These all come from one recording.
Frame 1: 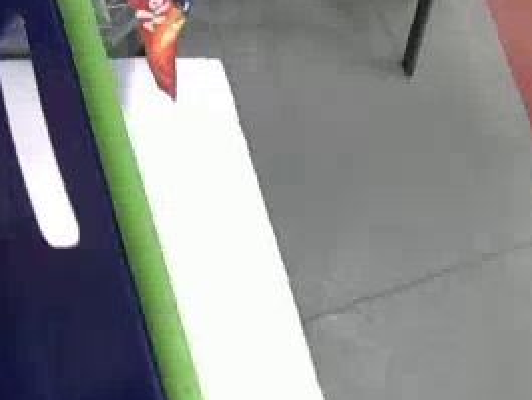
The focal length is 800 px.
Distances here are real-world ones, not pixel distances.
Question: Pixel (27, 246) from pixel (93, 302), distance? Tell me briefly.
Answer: The distance is about 5.4 cm.

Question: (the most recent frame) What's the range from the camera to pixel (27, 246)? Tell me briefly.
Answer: Somewhere near 37.7 cm.

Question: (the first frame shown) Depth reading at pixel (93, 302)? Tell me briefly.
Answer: Somewhere near 34.7 cm.

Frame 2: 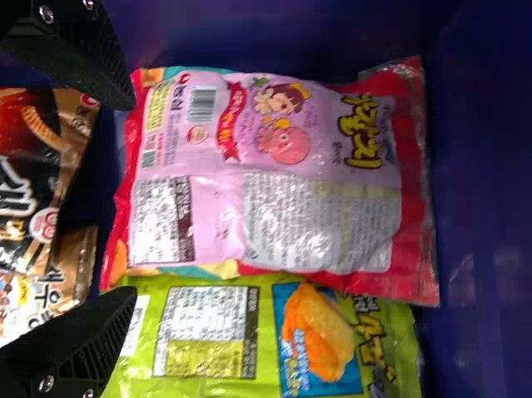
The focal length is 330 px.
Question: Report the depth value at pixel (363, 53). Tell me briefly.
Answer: The depth is 23.6 cm.

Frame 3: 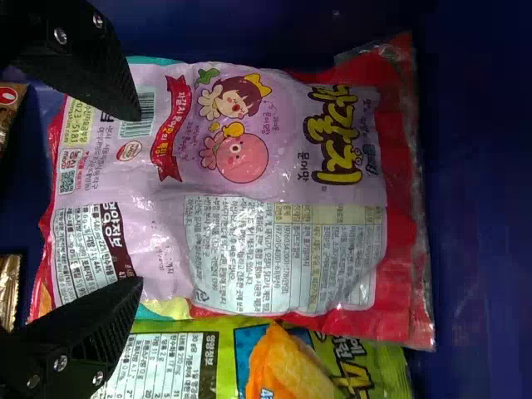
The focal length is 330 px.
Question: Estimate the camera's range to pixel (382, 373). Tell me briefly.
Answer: Depth: 18.0 cm.

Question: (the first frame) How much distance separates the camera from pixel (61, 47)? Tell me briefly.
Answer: About 33.6 cm from the camera.

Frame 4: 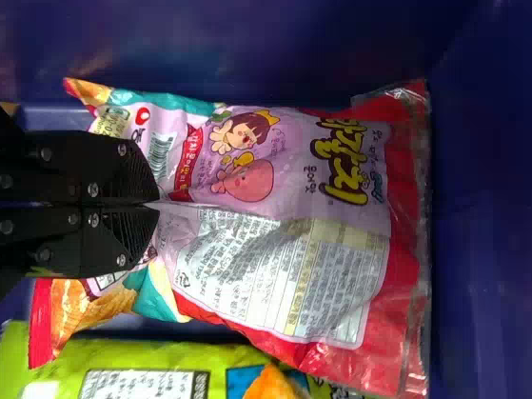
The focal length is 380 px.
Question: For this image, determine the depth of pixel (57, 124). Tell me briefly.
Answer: Its depth is about 25.7 cm.

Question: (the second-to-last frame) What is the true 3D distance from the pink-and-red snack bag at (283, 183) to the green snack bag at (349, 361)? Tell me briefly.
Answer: The distance is about 10.5 cm.

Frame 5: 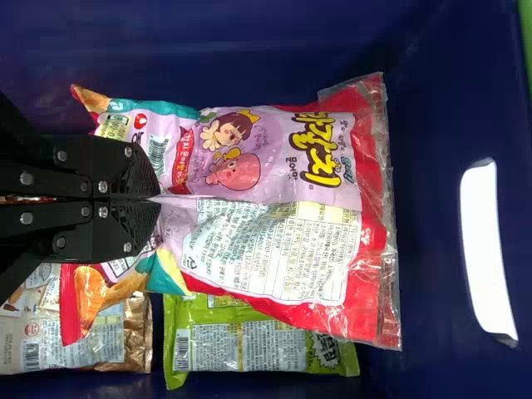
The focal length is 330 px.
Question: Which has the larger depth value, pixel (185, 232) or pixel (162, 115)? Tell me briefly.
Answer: Pixel (162, 115), by depth.

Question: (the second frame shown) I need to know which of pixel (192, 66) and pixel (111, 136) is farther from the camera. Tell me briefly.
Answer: That would be pixel (111, 136).

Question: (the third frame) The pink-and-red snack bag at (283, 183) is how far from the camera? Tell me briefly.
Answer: Maybe 16.5 cm.

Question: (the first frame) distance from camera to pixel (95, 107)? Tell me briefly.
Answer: It's about 33.2 cm away.

